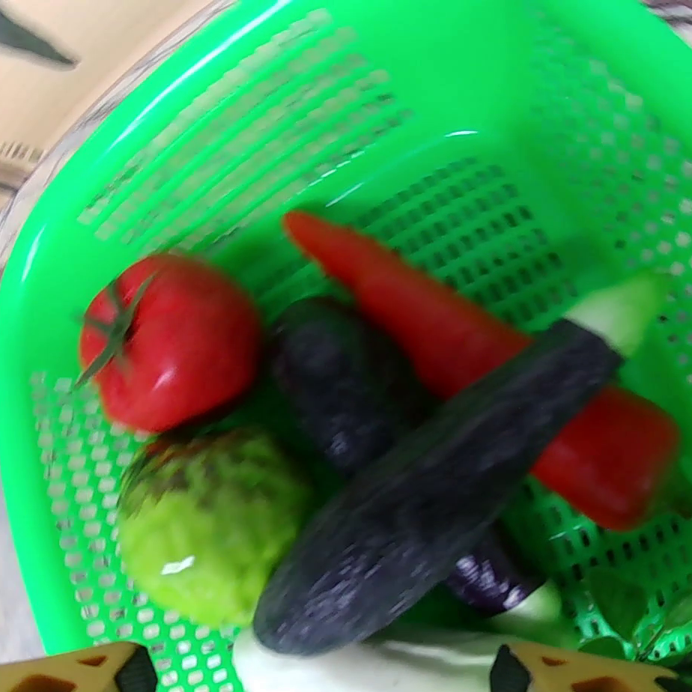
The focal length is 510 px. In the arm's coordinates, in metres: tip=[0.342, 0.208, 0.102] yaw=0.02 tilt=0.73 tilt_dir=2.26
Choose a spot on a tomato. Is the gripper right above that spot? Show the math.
Tomato: at (172, 334)
Spot straight below the gripper: (403, 589)
Gap right in the image ≈ -0.085 m
Gap up in the image ≈ 0.074 m
Image right, in the arm's axes = (cos(yaw), sin(yaw)) = (cos(0.02), sin(0.02)) = (1.000, 0.020)
Image up, in the arm's axes = (-sin(yaw), cos(yaw)) = (-0.020, 1.000)
Move = gap right × image right + gap up × image up = -0.085 × (1.000, 0.020) + 0.074 × (-0.020, 1.000) = (-0.086, 0.072) m
Goal = tip + move = (0.342, 0.208) + (-0.086, 0.072) = (0.256, 0.280) m
Distance to move = √((-0.086)² + 0.072²) = 0.112 m
Lined up (within 0.02 m)? 0.112 ≥ 0.02, so no
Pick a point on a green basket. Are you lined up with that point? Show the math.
Green basket: at (535, 150)
Spot straight below the gripper: (403, 589)
Gap right in the image ≈ 0.037 m
Gap up in the image ≈ 0.144 m
Image right, in the arm's axes = (cos(yaw), sin(yaw)) = (cos(0.02), sin(0.02)) = (1.000, 0.020)
Image up, in the arm's axes = (-sin(yaw), cos(yaw)) = (-0.020, 1.000)
Move = gap right × image right + gap up × image up = 0.037 × (1.000, 0.020) + 0.144 × (-0.020, 1.000) = (0.034, 0.145) m
Goal = tip + move = (0.342, 0.208) + (0.034, 0.145) = (0.376, 0.353) m
Distance to move = √(0.034² + 0.145²) = 0.149 m
Lined up (within 0.02 m)? 0.149 ≥ 0.02, so no
